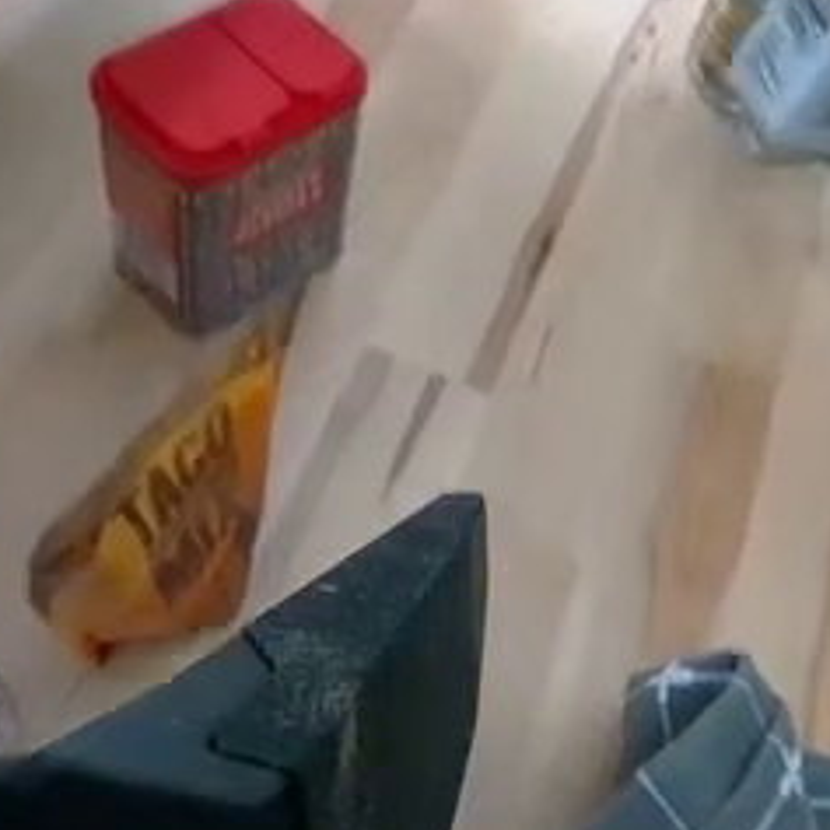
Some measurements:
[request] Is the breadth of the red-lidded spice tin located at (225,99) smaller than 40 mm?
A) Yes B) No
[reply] B
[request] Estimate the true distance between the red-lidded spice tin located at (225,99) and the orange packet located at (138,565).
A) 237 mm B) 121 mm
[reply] B
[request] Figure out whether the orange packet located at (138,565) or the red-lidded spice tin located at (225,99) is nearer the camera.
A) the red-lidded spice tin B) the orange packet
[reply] B
